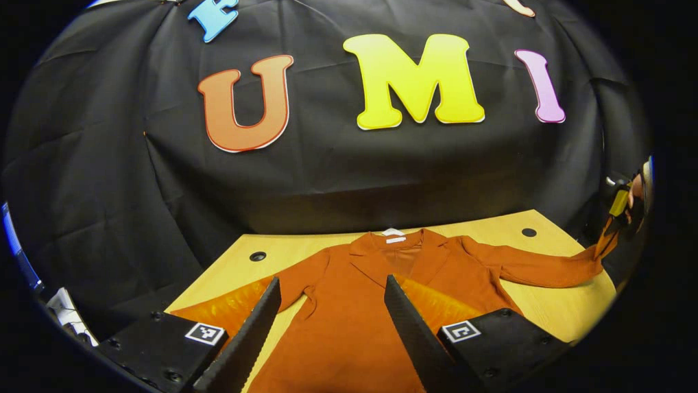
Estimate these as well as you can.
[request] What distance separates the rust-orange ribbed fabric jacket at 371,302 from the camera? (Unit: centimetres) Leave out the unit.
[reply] 38.1
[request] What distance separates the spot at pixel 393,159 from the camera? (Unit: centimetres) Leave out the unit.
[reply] 53.6
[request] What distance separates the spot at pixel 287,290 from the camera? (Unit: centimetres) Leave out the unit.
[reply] 43.3
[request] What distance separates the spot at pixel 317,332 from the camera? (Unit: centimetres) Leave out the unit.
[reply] 31.2
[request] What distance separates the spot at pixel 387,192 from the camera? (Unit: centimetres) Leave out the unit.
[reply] 58.5
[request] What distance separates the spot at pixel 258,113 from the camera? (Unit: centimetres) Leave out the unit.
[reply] 51.6
